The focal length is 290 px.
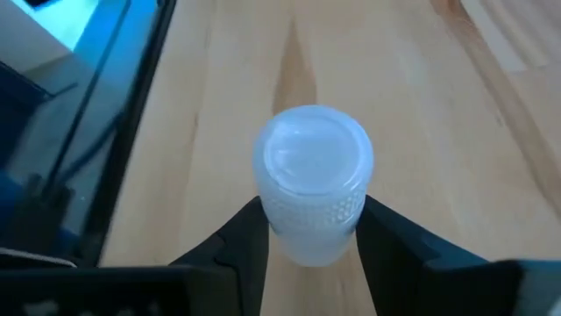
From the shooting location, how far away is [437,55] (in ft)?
0.518

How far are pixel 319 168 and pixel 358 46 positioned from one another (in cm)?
13.7

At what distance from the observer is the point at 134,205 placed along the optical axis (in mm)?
171

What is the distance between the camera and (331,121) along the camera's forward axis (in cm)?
7.8

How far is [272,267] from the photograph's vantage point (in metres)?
0.129

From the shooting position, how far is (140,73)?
24.6 cm

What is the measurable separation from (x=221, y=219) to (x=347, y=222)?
0.270ft

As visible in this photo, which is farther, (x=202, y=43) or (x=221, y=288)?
(x=202, y=43)

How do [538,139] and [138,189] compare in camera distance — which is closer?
[538,139]

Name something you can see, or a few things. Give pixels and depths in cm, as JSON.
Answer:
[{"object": "cap", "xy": [313, 230], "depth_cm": 8.2}, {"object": "white medicine bottle", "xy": [313, 179], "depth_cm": 7.1}]

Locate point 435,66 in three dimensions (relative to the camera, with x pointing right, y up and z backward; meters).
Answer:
(0.082, 0.050, -0.155)

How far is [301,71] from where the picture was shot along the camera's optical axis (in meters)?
0.185

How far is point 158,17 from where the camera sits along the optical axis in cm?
29.1

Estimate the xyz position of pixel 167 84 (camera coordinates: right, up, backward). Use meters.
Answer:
(-0.094, 0.058, -0.223)

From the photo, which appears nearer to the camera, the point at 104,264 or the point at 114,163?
the point at 104,264

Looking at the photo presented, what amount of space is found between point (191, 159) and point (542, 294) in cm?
16.7

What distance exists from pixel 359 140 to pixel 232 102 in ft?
0.429

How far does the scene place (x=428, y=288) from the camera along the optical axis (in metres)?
0.058
